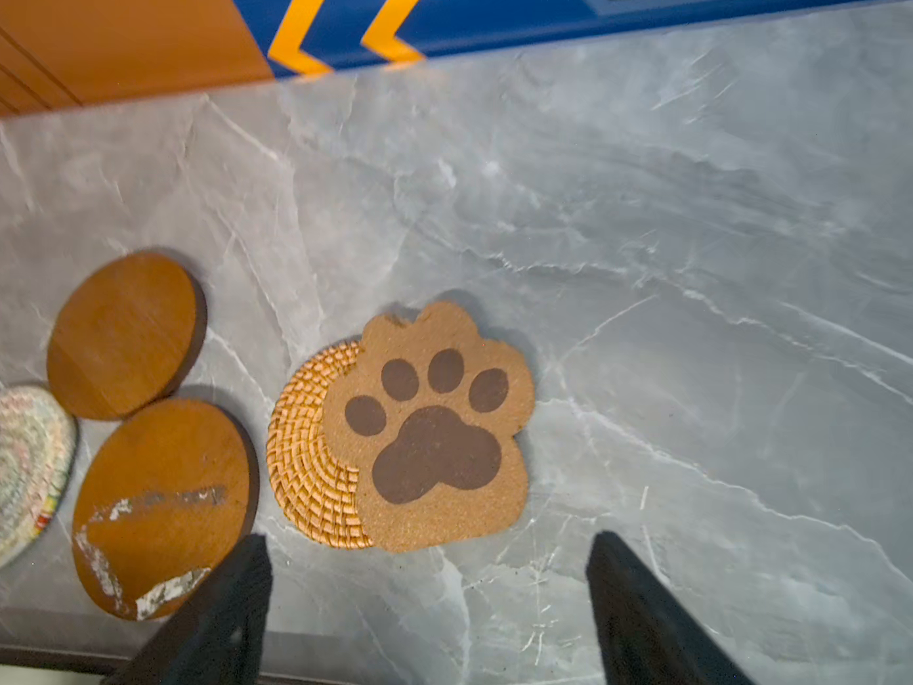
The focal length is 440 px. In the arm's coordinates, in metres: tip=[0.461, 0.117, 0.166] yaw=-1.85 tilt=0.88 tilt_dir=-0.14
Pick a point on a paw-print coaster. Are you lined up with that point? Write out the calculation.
Paw-print coaster: at (436, 425)
Spot straight below the gripper: (480, 524)
Error right in the picture ≈ -0.021 m
Error up in the picture ≈ 0.046 m
Picture right, in the arm's axes = (cos(yaw), sin(yaw)) = (cos(-1.85), sin(-1.85)) = (-0.276, -0.961)
Picture up, in the arm's axes = (-sin(yaw), cos(yaw)) = (0.961, -0.276)
Move = error right × picture right + error up × picture up = -0.021 × (-0.276, -0.961) + 0.046 × (0.961, -0.276) = (0.050, 0.007) m
Goal = tip + move = (0.461, 0.117) + (0.050, 0.007) = (0.511, 0.124) m
Length of the move = √(0.050² + 0.007²) = 0.050 m
Lined up (within 0.02 m)? 0.050 ≥ 0.02, so no
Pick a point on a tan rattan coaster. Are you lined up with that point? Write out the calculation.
Tan rattan coaster: at (308, 448)
Spot straight below the gripper: (480, 524)
Error right in the picture ≈ -0.097 m
Error up in the picture ≈ 0.038 m
Picture right, in the arm's axes = (cos(yaw), sin(yaw)) = (cos(-1.85), sin(-1.85)) = (-0.276, -0.961)
Picture up, in the arm's axes = (-sin(yaw), cos(yaw)) = (0.961, -0.276)
Move = error right × picture right + error up × picture up = -0.097 × (-0.276, -0.961) + 0.038 × (0.961, -0.276) = (0.063, 0.083) m
Goal = tip + move = (0.461, 0.117) + (0.063, 0.083) = (0.524, 0.200) m
Length of the move = √(0.063² + 0.083²) = 0.104 m
Lined up (within 0.02 m)? 0.104 ≥ 0.02, so no
